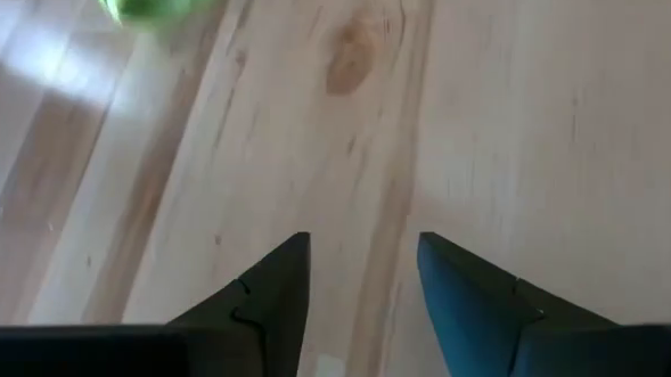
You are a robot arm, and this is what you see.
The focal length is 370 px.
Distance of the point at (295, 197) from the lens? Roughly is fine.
14cm.
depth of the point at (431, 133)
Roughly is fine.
13cm.
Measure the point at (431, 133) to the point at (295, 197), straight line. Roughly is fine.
5cm.
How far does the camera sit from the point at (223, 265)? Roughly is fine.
14cm.
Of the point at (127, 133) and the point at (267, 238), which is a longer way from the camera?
The point at (127, 133).
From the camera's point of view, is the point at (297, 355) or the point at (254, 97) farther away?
The point at (254, 97).
